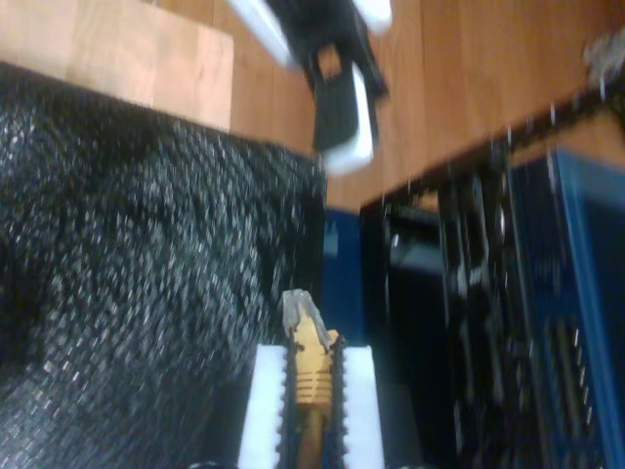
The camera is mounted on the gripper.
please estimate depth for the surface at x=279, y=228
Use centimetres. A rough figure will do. Around 56 cm
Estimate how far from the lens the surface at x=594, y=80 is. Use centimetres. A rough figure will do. Around 224 cm
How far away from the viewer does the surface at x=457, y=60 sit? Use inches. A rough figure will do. Around 73 in
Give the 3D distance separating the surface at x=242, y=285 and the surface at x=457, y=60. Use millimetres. Around 1544 mm
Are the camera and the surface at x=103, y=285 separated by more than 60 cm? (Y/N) N
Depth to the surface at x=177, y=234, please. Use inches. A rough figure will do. Around 20 in
